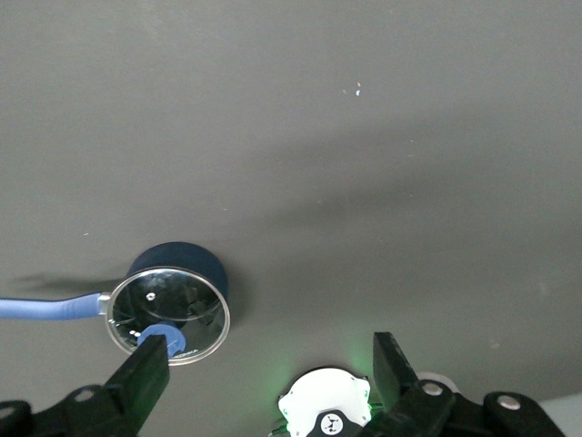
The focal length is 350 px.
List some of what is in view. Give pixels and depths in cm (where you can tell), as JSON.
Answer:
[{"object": "dark blue pot", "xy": [177, 265], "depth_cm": 49.7}, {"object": "glass lid", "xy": [168, 314]}, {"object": "blue handle", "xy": [45, 310], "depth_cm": 48.6}]

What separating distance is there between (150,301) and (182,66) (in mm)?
324

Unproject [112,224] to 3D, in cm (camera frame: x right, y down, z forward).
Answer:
(-27.1, 0.3, 52.3)

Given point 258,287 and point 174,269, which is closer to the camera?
point 174,269

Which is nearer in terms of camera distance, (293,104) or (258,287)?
(293,104)

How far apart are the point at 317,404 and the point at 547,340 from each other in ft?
1.660

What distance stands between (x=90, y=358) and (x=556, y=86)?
871mm

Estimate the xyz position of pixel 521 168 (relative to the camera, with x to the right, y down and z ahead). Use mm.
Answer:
(366, -86, 562)

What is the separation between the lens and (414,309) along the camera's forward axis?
657 millimetres

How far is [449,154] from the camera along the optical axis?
0.538 m

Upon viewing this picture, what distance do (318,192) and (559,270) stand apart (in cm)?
49.8

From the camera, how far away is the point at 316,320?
0.643 m

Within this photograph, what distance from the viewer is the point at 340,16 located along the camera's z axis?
444 millimetres

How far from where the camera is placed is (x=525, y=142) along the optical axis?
543mm

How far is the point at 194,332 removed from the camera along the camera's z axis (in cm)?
52.8

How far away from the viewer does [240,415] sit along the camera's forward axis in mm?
723

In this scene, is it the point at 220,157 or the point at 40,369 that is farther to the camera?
the point at 40,369

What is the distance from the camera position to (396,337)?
2.237ft
